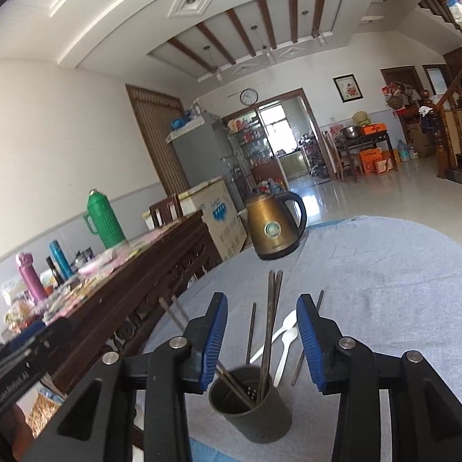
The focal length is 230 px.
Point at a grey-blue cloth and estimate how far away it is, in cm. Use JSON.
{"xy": [400, 287], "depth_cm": 40.0}
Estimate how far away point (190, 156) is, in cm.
297.4
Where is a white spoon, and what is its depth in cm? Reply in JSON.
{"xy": [289, 335], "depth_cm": 41.2}
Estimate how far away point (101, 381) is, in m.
0.053
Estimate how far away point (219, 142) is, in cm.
295.5
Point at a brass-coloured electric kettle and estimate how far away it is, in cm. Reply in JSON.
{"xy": [275, 231], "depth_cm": 72.9}
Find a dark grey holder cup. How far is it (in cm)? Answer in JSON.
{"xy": [264, 423], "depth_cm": 20.5}
